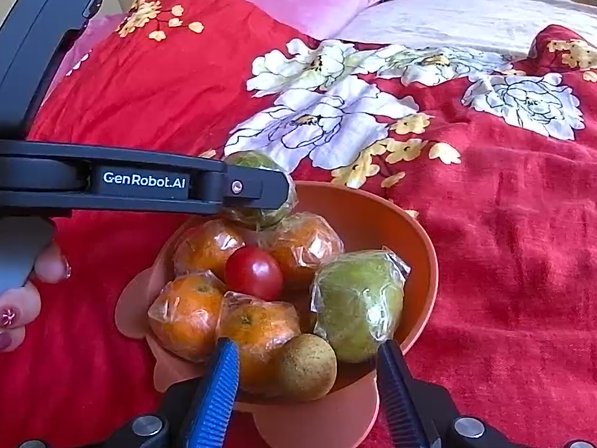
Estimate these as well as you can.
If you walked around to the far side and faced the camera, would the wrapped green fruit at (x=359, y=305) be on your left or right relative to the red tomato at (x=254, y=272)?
left

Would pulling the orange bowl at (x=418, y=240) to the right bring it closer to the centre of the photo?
no

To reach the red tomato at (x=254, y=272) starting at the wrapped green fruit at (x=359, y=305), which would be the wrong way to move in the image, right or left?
right

